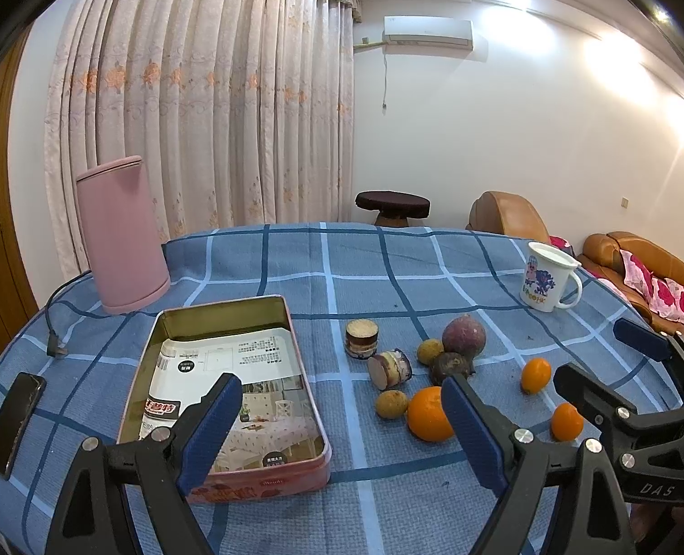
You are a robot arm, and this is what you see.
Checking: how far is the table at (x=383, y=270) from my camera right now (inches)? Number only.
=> 18.2
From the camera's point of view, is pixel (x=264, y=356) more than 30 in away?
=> No.
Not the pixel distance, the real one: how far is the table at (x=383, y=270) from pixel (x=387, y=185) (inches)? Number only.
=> 91.0
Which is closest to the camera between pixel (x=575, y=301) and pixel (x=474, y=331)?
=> pixel (x=474, y=331)
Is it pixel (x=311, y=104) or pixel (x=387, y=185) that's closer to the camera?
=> pixel (x=311, y=104)
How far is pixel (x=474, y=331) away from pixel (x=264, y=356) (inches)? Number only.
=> 8.5
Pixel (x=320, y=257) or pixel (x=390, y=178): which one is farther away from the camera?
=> pixel (x=390, y=178)
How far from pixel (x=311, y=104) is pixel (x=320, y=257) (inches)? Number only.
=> 72.2
